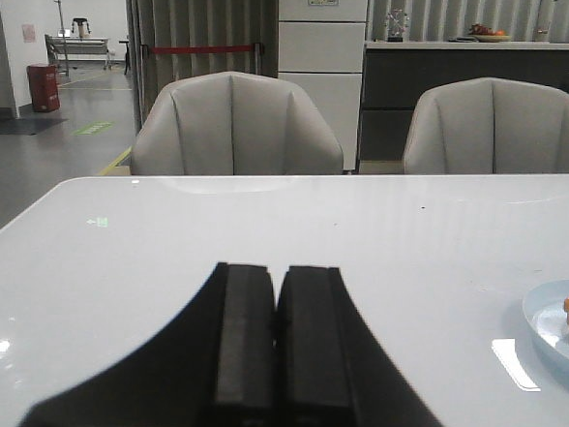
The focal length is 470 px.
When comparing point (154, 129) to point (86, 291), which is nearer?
point (86, 291)

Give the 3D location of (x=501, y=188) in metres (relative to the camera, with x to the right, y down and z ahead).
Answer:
(0.393, -0.046, 0.867)

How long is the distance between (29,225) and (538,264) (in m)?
0.686

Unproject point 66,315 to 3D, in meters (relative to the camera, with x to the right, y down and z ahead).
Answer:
(-0.217, 0.101, 0.477)

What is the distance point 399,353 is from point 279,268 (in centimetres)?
18.7

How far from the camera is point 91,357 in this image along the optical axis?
0.416 meters

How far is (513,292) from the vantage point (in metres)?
0.525

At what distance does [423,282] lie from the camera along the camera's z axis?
544mm

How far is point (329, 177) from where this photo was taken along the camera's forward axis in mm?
922

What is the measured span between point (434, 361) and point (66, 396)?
0.399 meters

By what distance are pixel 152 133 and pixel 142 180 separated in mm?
241

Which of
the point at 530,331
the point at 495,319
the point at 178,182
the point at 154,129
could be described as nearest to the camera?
the point at 530,331

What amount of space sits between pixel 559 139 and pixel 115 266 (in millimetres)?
987

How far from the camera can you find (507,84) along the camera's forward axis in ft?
3.702

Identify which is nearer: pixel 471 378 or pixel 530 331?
pixel 471 378

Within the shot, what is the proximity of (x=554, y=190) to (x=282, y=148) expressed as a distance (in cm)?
59.1

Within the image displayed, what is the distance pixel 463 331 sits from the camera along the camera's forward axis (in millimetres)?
458

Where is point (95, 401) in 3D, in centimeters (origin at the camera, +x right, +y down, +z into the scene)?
(-2.6, 2.5, 6.6)

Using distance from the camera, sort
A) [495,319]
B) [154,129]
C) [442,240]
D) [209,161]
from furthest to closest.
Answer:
1. [209,161]
2. [154,129]
3. [442,240]
4. [495,319]

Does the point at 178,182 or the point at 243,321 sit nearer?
the point at 243,321

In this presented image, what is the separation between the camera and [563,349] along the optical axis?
0.432m

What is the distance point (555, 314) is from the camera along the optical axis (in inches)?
19.07

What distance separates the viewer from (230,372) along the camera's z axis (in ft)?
0.261
